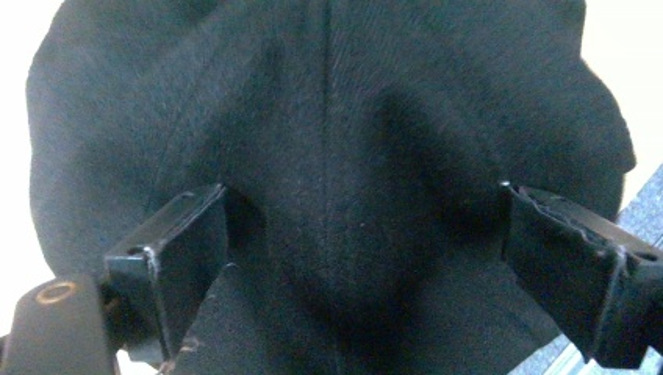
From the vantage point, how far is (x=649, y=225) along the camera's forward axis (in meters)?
0.896
